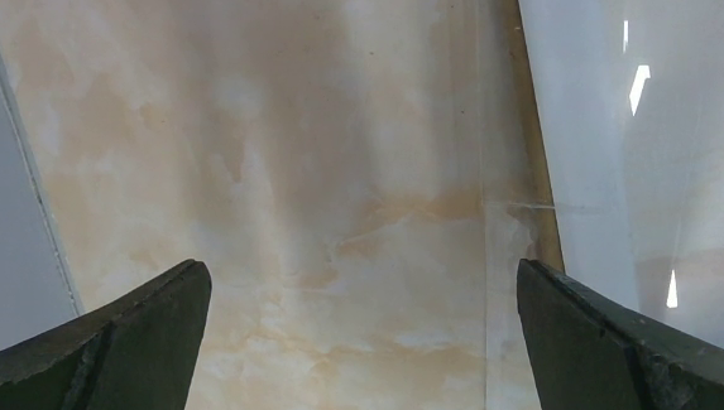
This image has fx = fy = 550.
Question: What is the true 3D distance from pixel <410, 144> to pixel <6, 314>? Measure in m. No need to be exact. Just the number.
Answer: 0.20

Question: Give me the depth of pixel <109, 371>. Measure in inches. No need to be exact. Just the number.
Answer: 4

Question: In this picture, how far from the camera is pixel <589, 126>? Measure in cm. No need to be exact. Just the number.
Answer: 14

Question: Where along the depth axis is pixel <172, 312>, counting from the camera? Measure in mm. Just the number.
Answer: 121

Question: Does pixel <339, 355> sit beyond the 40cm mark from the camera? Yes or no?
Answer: no

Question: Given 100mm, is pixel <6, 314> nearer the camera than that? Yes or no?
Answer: no

